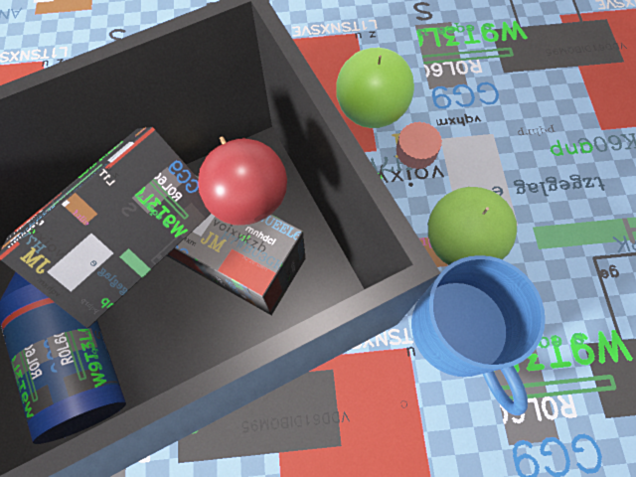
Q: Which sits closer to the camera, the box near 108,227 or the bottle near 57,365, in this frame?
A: the box
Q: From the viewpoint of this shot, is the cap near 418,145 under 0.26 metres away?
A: no
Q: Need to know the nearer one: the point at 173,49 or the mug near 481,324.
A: the point at 173,49
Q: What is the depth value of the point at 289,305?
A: 0.445 metres
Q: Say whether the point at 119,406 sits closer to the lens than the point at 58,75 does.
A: no
